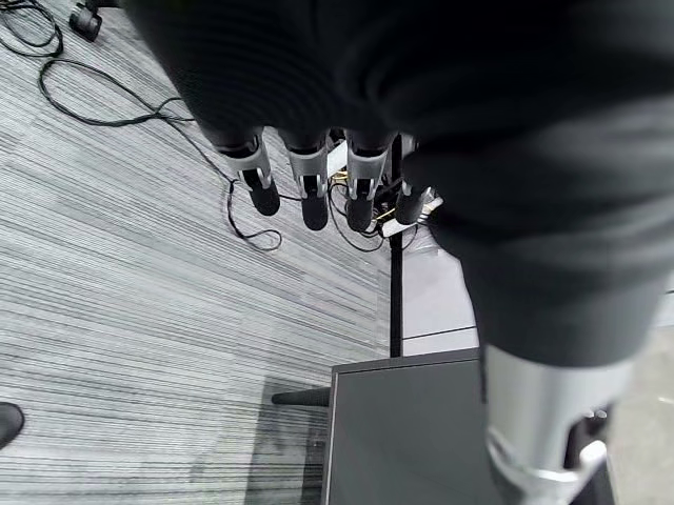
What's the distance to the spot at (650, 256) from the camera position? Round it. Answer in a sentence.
The depth of the spot at (650, 256) is 6cm.

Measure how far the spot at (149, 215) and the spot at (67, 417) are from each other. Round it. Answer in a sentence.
From the spot at (149, 215) to the spot at (67, 417) it is 34cm.

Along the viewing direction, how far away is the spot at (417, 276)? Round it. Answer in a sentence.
In camera coordinates, the spot at (417, 276) has a depth of 101cm.

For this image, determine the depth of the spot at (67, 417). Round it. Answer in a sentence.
In this image, the depth of the spot at (67, 417) is roughly 45cm.

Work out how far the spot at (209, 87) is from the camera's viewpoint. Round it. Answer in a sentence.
From the lens, the spot at (209, 87) is about 7cm away.

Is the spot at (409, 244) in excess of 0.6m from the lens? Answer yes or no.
yes

